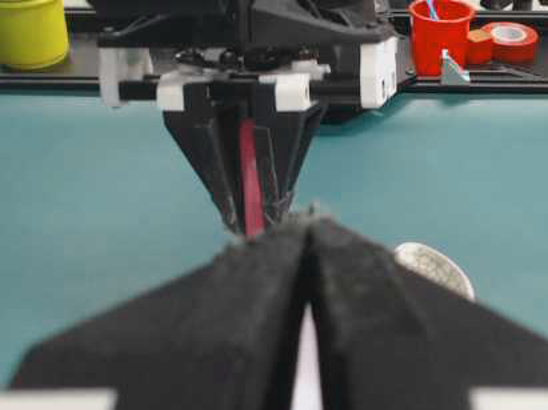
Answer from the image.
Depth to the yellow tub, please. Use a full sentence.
Measured from the camera, the yellow tub is 31.7 inches away.
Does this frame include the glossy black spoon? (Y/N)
N
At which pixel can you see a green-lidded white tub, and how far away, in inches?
This image doesn't seem to have a green-lidded white tub in it.
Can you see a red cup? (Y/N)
Y
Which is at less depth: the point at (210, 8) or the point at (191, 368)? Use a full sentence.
Measured from the camera, the closer of the point at (210, 8) and the point at (191, 368) is the point at (191, 368).
